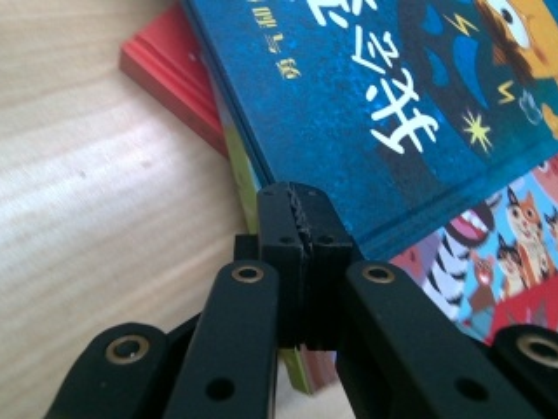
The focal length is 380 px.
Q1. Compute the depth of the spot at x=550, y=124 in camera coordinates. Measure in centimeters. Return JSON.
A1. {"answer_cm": 19.2}

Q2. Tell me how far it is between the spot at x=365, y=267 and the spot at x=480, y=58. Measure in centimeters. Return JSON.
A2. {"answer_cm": 15.2}

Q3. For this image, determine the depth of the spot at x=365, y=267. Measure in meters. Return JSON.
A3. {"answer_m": 0.077}

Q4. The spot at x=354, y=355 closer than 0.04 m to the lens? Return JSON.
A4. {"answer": false}

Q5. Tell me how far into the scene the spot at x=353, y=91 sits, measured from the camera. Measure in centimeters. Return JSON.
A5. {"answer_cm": 14.1}

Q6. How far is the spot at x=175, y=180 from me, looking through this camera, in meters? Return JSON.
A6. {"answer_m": 0.122}

